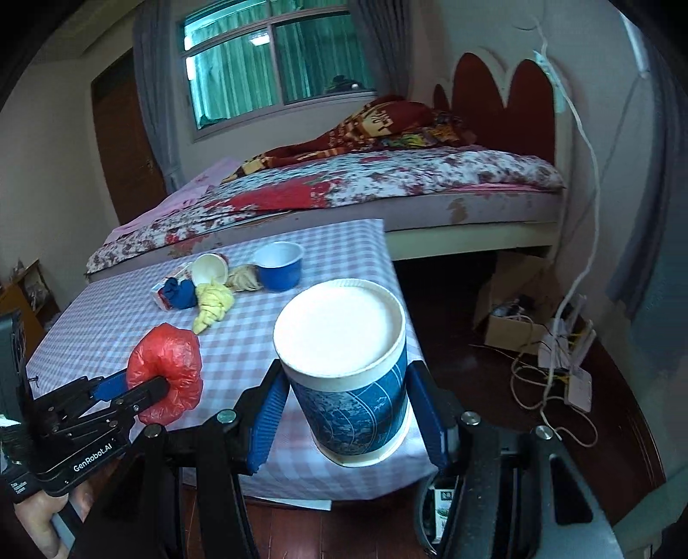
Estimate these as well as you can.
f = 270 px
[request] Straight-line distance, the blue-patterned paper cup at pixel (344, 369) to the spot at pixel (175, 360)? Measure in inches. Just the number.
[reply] 5.5
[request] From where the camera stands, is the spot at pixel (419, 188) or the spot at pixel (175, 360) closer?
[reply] spot at pixel (175, 360)
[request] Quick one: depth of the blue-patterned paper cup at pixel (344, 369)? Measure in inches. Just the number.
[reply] 3.5
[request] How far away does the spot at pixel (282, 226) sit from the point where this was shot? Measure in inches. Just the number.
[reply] 26.7
